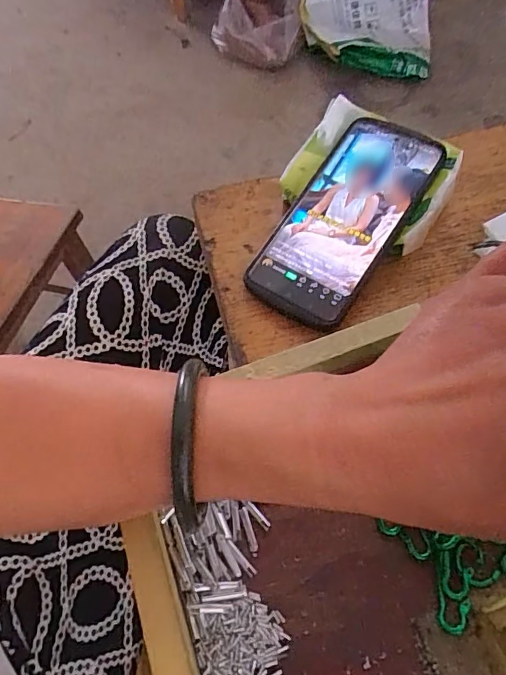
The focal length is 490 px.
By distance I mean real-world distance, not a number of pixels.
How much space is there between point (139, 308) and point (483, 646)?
0.324 meters

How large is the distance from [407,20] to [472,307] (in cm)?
170.2

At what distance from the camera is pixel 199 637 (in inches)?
9.03

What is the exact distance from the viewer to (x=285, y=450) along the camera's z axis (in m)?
0.171

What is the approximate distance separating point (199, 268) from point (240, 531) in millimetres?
255

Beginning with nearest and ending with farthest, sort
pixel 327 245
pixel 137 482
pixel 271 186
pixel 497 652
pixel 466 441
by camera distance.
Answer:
pixel 466 441 → pixel 137 482 → pixel 497 652 → pixel 327 245 → pixel 271 186

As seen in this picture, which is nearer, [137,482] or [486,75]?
[137,482]

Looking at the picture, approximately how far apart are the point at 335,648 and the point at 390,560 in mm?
49

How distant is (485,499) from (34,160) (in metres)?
1.359

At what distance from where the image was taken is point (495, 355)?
16.5 cm

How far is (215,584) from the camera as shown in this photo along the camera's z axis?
23.7 cm

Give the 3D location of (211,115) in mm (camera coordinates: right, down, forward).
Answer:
(-113, -599, 1310)

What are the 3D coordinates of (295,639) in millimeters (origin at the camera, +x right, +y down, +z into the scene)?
(20, 143, 231)

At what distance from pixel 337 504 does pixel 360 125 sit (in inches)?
12.46

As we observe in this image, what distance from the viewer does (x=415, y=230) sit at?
0.351 meters

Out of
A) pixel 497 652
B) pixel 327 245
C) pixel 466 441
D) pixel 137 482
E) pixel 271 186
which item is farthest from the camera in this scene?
pixel 271 186

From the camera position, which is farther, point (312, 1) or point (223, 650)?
point (312, 1)

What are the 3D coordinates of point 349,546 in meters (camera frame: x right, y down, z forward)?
(0.050, 0.108, 0.251)

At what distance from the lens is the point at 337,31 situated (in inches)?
55.95

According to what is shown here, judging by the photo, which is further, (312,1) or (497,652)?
(312,1)

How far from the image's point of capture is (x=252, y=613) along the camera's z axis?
0.235 metres

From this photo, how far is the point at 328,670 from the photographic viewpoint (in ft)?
0.732

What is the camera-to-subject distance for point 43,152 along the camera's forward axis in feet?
4.151
